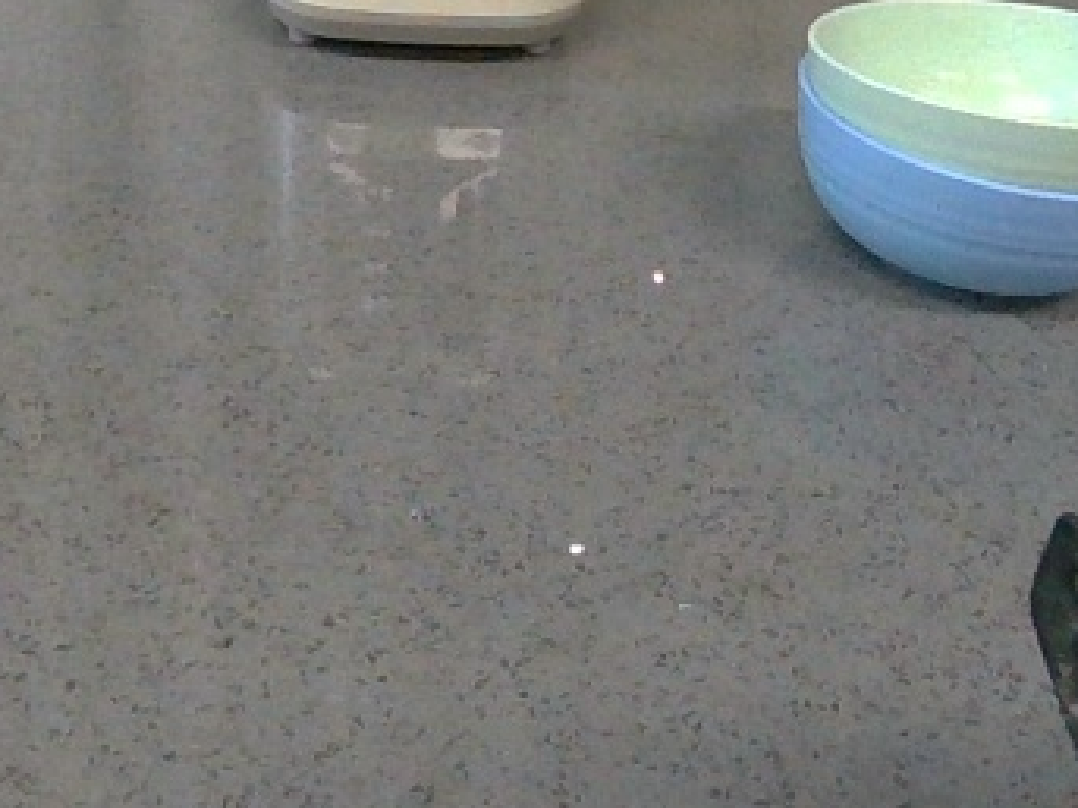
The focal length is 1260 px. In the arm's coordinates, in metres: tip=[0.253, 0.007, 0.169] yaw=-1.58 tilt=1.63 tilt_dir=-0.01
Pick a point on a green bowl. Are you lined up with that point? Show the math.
Green bowl: pixel (1063, 136)
Where the gripper would land if it went straight down: below the image
Gap right in the image ~ 0.190 m
Gap up in the image ~ 0.260 m
Image right, in the arm's axes = (cos(yaw), sin(yaw)) = (cos(-1.58), sin(-1.58)) = (-0.009, -1.000)
Image up, in the arm's axes = (-sin(yaw), cos(yaw)) = (1.000, -0.009)
Move = gap right * image right + gap up * image up = 0.190 * (-0.009, -1.000) + 0.260 * (1.000, -0.009) = (0.258, -0.192) m
Goal = tip + move = (0.253, 0.007) + (0.258, -0.192) = (0.511, -0.185) m
Length of the move = sqrt(0.258**2 + (-0.192)**2) = 0.322 m
Lined up (within 0.02 m)? 0.322 >= 0.02, so no
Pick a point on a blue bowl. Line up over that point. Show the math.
Blue bowl: pixel (966, 231)
Where the gripper would land if it went straight down: below the image
Gap right in the image ~ 0.174 m
Gap up in the image ~ 0.270 m
Image right, in the arm's axes = (cos(yaw), sin(yaw)) = (cos(-1.58), sin(-1.58)) = (-0.009, -1.000)
Image up, in the arm's axes = (-sin(yaw), cos(yaw)) = (1.000, -0.009)
Move = gap right * image right + gap up * image up = 0.174 * (-0.009, -1.000) + 0.270 * (1.000, -0.009) = (0.268, -0.176) m
Goal = tip + move = (0.253, 0.007) + (0.268, -0.176) = (0.521, -0.169) m
Length of the move = sqrt(0.268**2 + (-0.176)**2) = 0.321 m
Lined up to begin with (within 0.02 m)? 0.321 >= 0.02, so no
